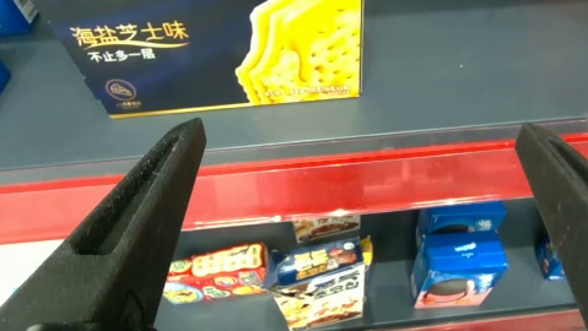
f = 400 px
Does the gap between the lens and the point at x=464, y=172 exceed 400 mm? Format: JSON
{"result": false}
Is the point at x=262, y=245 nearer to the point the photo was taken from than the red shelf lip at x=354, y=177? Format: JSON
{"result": false}
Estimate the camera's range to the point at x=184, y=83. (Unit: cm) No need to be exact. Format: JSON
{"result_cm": 24}
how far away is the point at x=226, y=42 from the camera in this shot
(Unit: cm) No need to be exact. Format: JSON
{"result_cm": 22}
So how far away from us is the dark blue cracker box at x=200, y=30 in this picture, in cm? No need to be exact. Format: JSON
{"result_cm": 21}
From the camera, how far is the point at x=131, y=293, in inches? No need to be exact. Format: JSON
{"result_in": 3}
